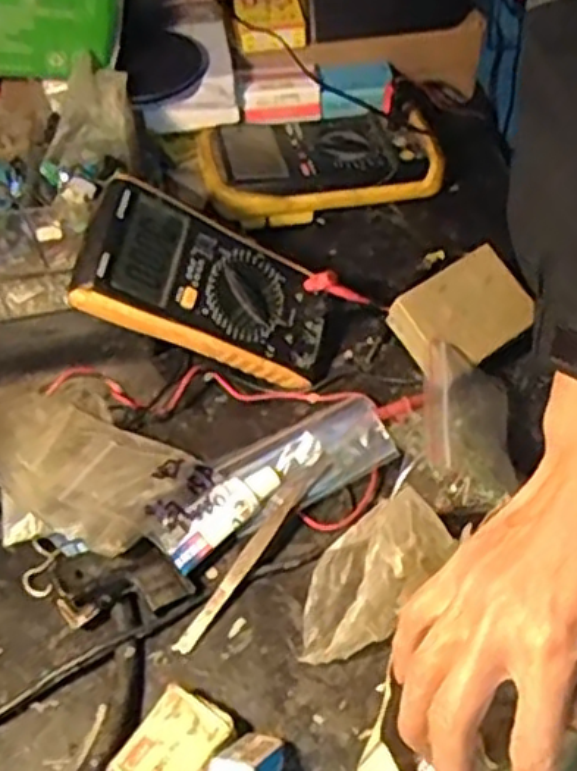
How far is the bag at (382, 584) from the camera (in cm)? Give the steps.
Edges: (425, 500), (304, 663)
Real size: about 11.2 cm
Size in the image = sqrt((425 - 304)^2 + (663 - 500)^2) = 203 px
Focal length: about 880 px
Depth = focal length * real size / size in the image = 880 * 11.2 / 203 = 48.6 cm
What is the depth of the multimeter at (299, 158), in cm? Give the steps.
Edges: (201, 182), (445, 156)
Real size: about 20.0 cm
Size in the image = sqrt((445 - 201)^2 + (182 - 156)^2) = 245 px
Depth = focal length * real size / size in the image = 880 * 20.0 / 245 = 71.8 cm
